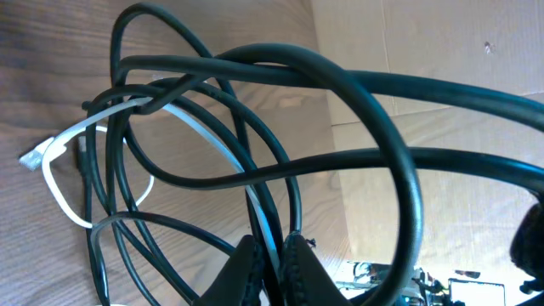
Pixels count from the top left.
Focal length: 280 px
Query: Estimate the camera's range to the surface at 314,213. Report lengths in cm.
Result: ~62.9 centimeters
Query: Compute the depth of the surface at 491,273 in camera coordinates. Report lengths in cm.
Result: ~65.6 centimeters
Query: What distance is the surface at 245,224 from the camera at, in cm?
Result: ~41.1 centimeters
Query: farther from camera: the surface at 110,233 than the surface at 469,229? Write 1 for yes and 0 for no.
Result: 0
